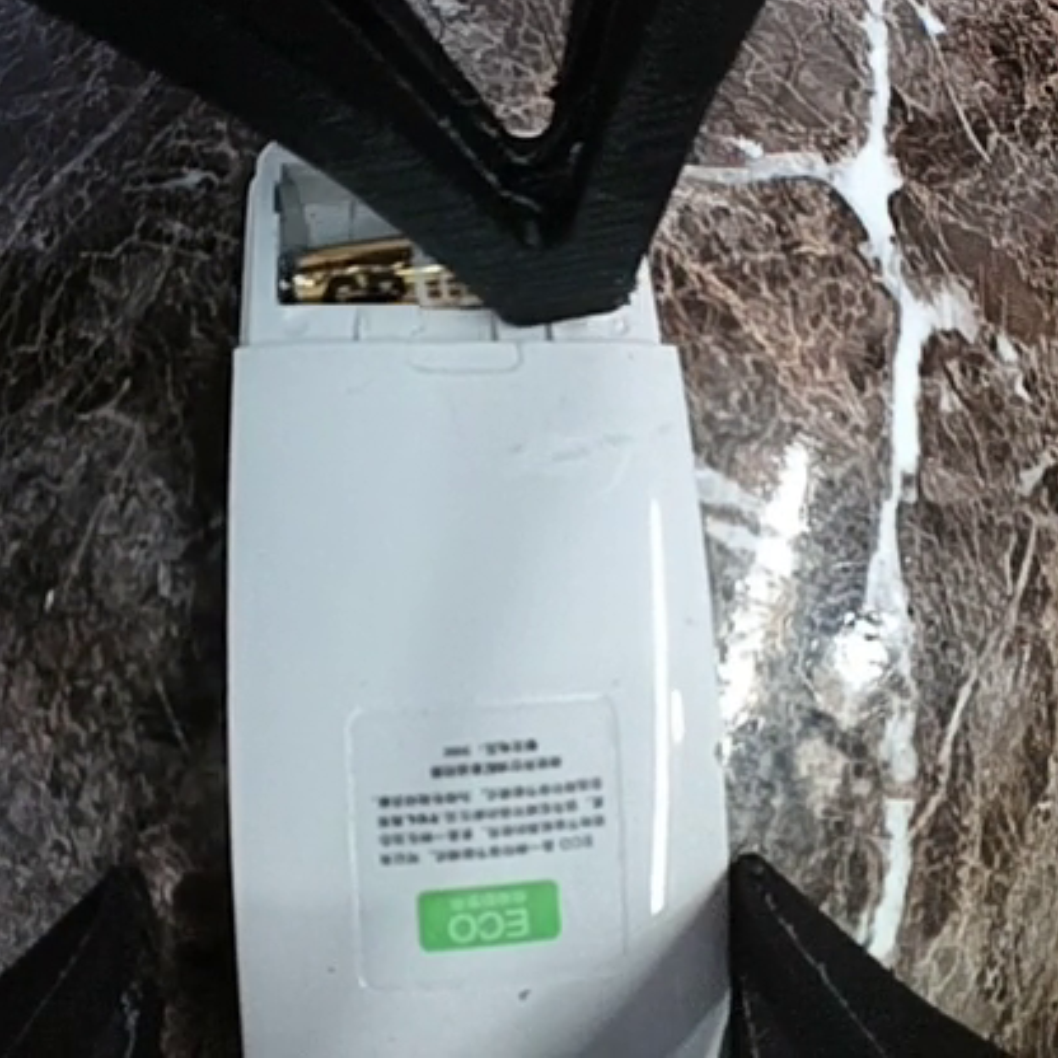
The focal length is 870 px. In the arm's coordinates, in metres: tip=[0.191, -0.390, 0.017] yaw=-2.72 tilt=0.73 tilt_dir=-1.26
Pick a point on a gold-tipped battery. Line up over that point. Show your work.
Gold-tipped battery: pixel (375, 270)
Spot straight below the gripper: (439, 913)
Error right in the image ≈ -0.008 m
Error up in the image ≈ 0.077 m
Image right, in the arm's axes = (cos(yaw), sin(yaw)) = (cos(-2.72), sin(-2.72)) = (-0.912, -0.409)
Image up, in the arm's axes = (-sin(yaw), cos(yaw)) = (0.409, -0.912)
Move = error right × image right + error up × image up = -0.008 × (-0.912, -0.409) + 0.077 × (0.409, -0.912) = (0.039, -0.067) m
New position = tip + move = (0.191, -0.390) + (0.039, -0.067) = (0.230, -0.457) m
Distance to move = √(0.039² + (-0.067)²) = 0.078 m
Lined up before the move (within 0.02 m)? 0.078 ≥ 0.02, so no
